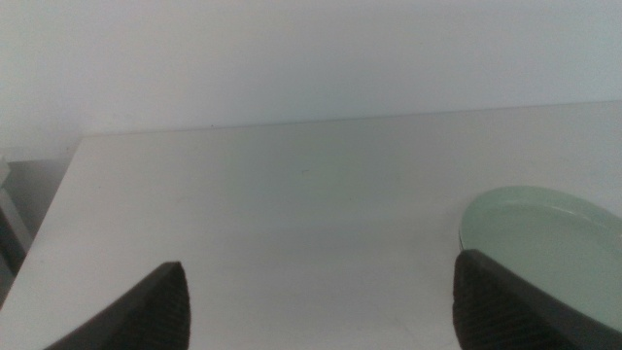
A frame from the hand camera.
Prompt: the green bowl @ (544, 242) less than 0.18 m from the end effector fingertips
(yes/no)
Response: no

